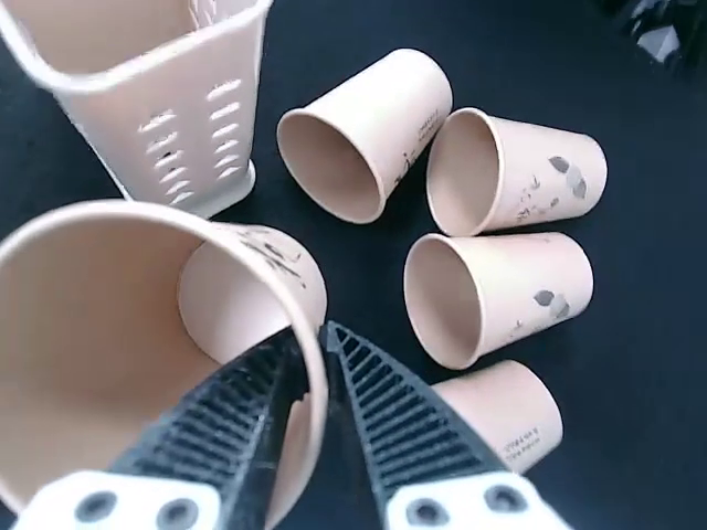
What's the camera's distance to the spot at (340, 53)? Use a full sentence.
Along the camera's viewing axis, the spot at (340, 53) is 32.8 centimeters out.

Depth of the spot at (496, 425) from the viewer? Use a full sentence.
The spot at (496, 425) appears at a camera distance of 24.9 centimeters.

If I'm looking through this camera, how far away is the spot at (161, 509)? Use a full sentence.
From the lens, the spot at (161, 509) is about 7.3 centimeters away.

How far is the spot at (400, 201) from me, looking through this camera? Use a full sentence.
The camera is separated from the spot at (400, 201) by 31.7 centimeters.

